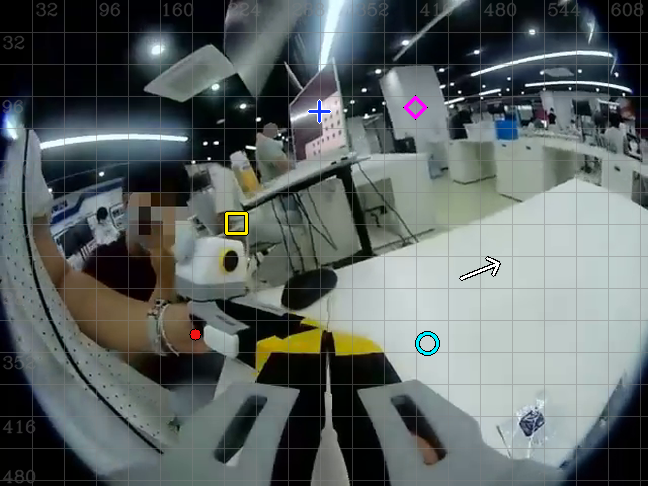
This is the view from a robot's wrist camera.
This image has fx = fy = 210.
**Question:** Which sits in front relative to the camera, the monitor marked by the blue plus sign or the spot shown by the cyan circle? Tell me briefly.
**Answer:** Pretty sure it's the spot shown by the cyan circle.

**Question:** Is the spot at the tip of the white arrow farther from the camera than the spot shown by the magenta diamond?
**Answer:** Nope

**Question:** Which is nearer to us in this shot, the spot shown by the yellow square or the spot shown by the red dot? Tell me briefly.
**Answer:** The spot shown by the red dot is closer.

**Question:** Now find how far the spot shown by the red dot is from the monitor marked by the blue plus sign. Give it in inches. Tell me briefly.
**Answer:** Close to 21.6 in.

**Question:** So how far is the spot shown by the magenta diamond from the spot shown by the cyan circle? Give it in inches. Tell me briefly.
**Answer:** Best guess: 179.0 in.

